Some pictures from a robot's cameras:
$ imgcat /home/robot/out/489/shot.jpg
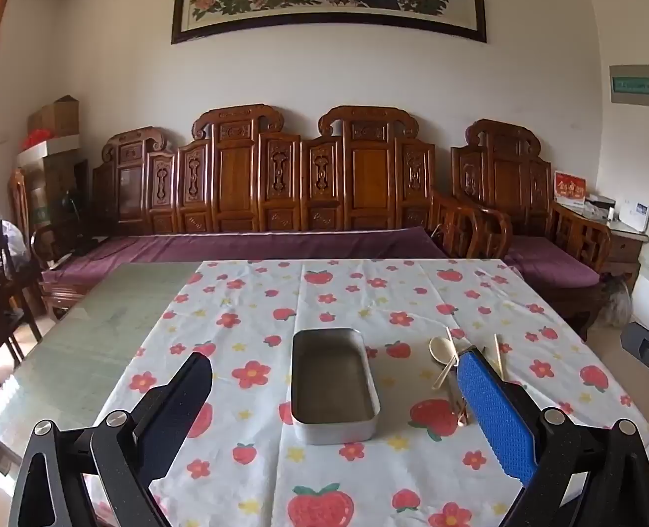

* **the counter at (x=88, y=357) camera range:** 50.0 centimetres.
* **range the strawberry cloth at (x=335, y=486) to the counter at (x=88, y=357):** 57.4 centimetres.
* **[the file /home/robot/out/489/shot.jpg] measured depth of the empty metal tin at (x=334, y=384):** 48.3 centimetres.
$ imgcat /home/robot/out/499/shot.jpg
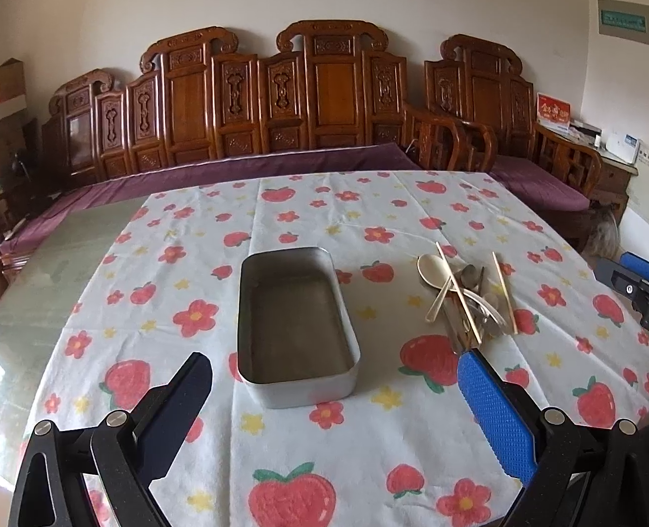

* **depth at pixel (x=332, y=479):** 23.0 centimetres.
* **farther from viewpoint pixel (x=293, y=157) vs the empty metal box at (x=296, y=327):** Pixel (x=293, y=157).
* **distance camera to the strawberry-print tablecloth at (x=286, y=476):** 23.3 centimetres.
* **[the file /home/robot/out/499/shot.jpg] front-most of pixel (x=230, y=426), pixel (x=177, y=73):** Pixel (x=230, y=426).
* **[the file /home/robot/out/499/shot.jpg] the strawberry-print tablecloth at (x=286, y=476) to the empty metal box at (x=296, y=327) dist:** 18.9 centimetres.
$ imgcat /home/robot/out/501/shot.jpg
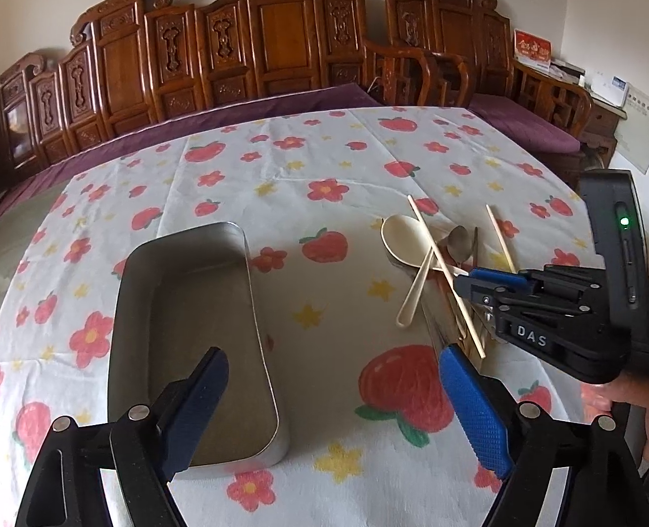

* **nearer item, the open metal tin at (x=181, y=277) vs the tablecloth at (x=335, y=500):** The tablecloth.
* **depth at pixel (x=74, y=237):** 36.8 centimetres.
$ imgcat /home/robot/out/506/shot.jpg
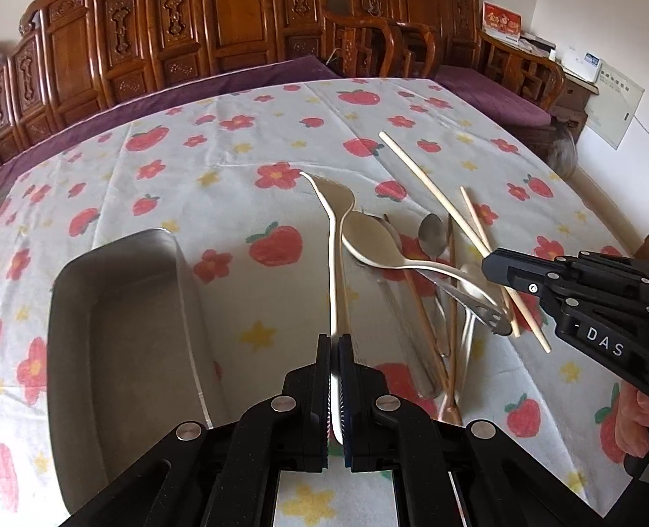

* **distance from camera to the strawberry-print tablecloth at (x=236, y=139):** 39.2 centimetres.
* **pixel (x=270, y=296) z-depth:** 24.0 centimetres.
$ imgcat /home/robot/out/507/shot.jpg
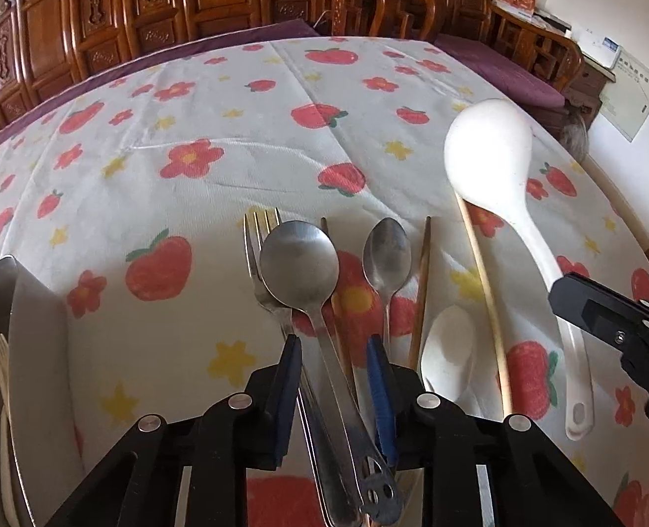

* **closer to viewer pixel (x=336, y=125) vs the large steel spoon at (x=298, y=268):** The large steel spoon at (x=298, y=268).
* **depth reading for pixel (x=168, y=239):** 18.4 centimetres.
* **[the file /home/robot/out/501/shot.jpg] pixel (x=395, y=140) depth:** 50.3 centimetres.
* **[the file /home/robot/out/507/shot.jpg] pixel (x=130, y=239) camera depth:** 18.3 centimetres.
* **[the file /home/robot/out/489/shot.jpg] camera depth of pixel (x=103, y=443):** 5.2 centimetres.
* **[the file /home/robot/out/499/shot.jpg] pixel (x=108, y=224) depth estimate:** 64.0 centimetres.
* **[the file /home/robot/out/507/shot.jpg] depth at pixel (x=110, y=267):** 17.0 centimetres.
